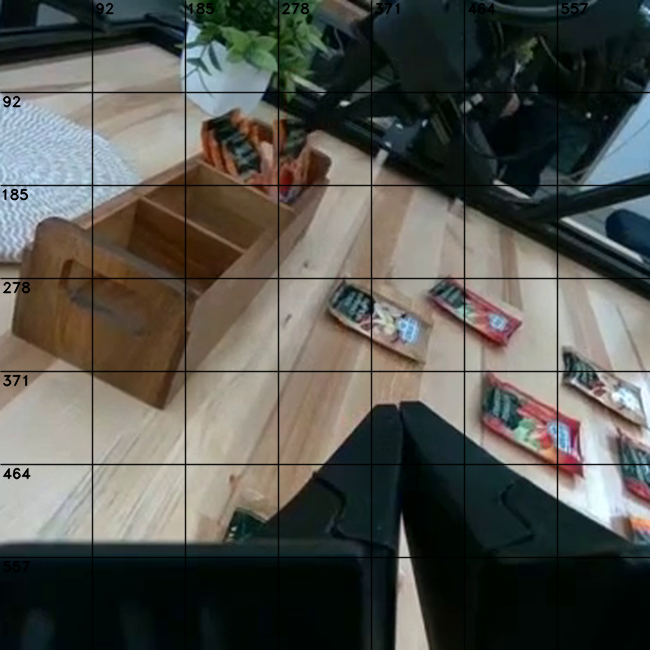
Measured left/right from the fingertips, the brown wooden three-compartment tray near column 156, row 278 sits 8.8 centimetres left.
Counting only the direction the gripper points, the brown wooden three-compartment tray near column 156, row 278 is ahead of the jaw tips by 13.3 centimetres.
